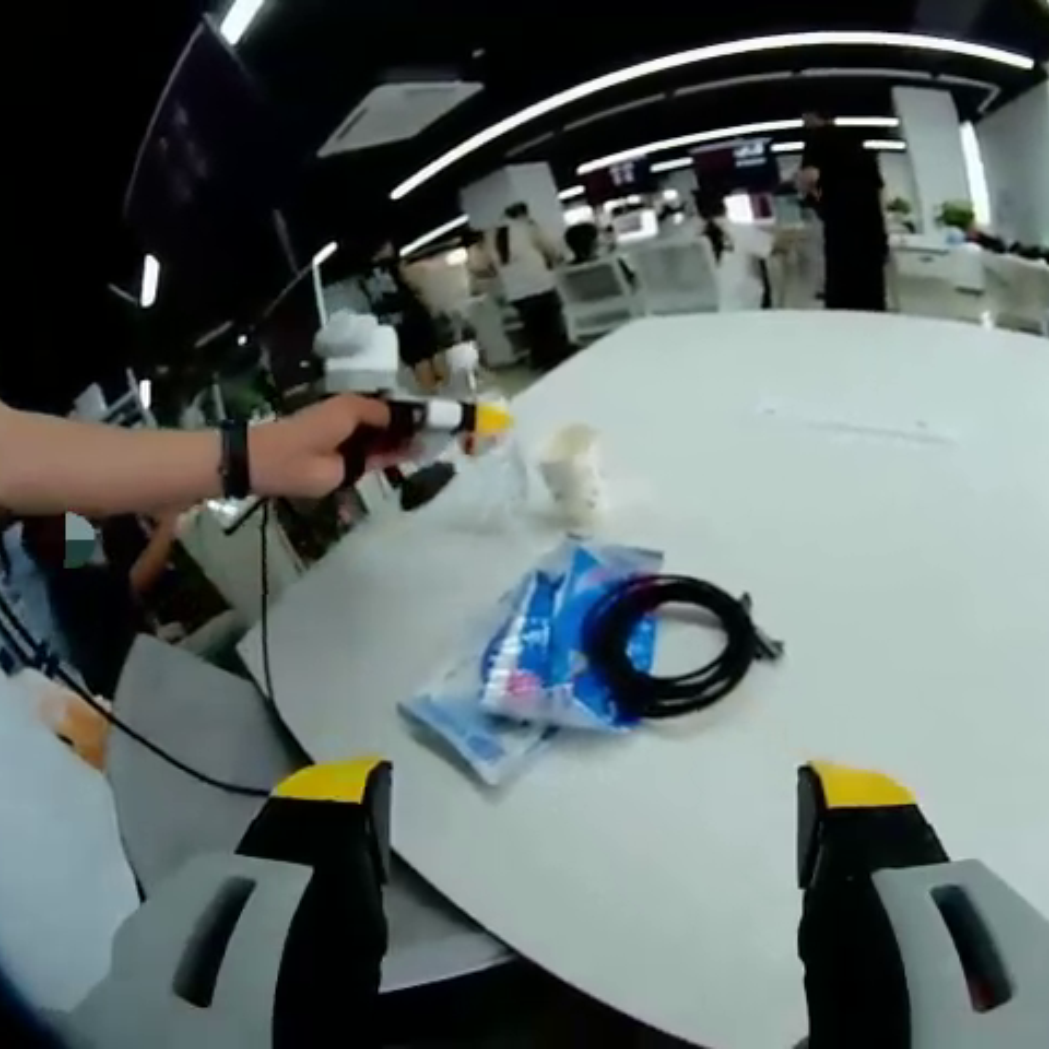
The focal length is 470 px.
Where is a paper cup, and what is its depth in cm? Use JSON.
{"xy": [569, 464], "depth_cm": 41.1}
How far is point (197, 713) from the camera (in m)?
0.30
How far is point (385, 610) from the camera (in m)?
0.45
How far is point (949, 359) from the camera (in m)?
0.53
